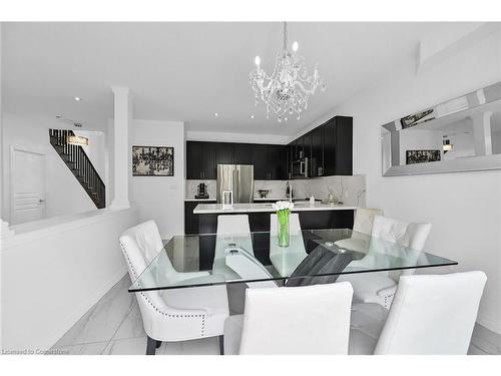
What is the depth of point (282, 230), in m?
1.959
